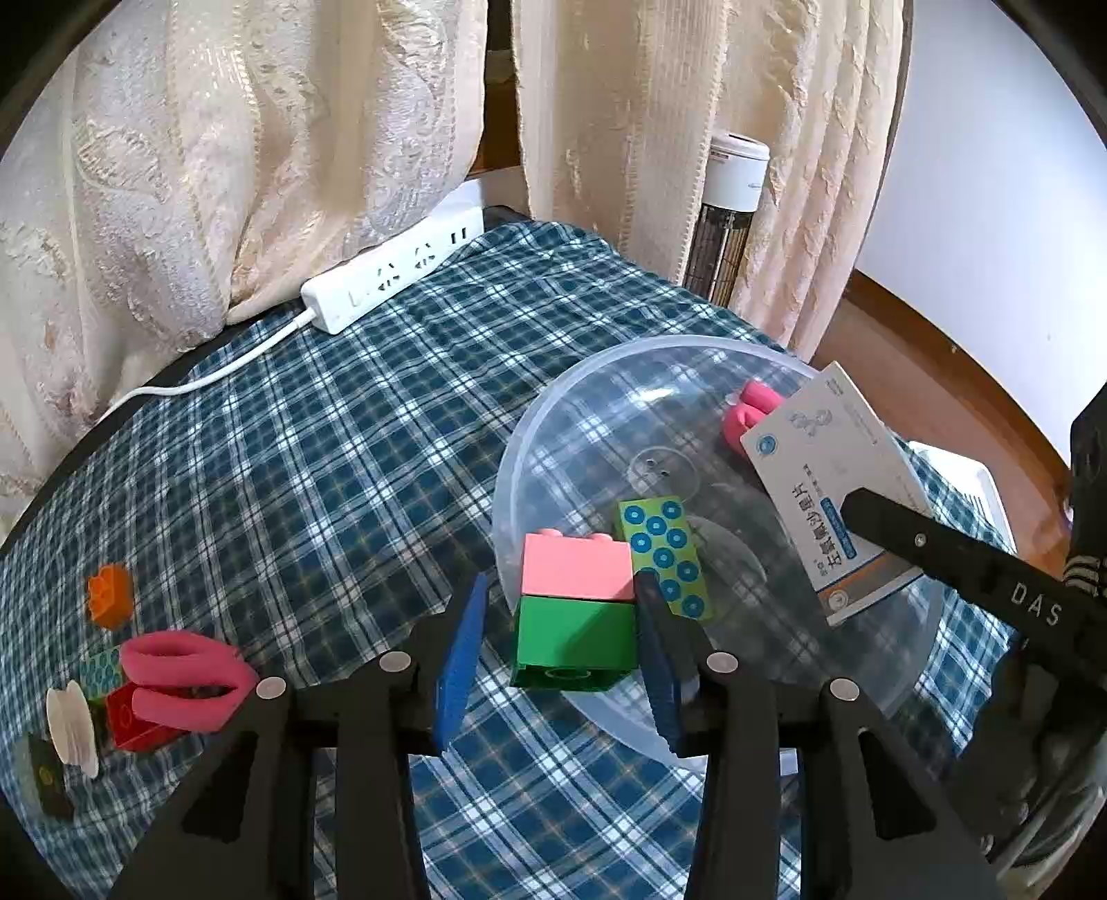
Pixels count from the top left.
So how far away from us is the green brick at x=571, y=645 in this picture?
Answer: 9.9 centimeters
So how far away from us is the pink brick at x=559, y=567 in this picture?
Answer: 11.2 centimeters
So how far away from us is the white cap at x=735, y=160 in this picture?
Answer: 38.5 centimeters
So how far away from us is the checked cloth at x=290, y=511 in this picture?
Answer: 20.1 centimeters
